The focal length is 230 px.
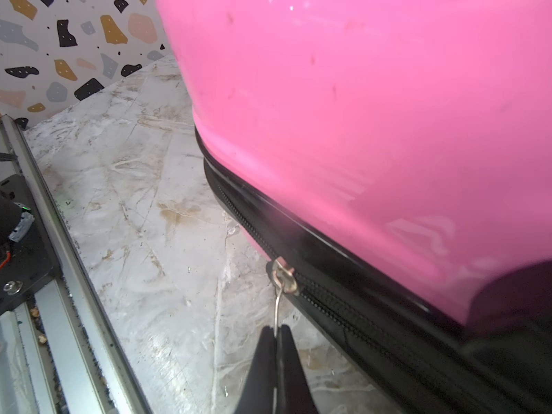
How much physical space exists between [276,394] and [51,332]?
0.272 meters

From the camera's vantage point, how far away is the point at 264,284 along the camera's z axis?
22.1cm

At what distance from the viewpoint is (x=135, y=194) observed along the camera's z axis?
0.302 meters

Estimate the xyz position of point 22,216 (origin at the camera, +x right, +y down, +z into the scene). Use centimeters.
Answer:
(-30.4, 1.1, 27.7)

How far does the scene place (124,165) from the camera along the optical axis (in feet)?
1.095

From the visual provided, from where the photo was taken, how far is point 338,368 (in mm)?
180

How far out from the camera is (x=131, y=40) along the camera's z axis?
1.731ft

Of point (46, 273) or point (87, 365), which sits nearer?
point (87, 365)

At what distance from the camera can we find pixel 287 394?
0.203 feet

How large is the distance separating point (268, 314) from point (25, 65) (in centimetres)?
62.2

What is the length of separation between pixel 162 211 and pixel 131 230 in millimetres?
40

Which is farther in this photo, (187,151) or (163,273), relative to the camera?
(187,151)

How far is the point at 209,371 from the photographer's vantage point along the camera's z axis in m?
0.190

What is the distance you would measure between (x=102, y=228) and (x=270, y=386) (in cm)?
29.9

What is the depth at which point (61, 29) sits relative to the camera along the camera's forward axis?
444mm

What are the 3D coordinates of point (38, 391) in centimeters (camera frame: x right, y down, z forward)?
(-20.1, 14.5, 19.6)

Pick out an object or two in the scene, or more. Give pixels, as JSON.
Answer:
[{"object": "zippers", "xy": [253, 233]}]

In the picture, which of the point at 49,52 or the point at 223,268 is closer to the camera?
the point at 223,268
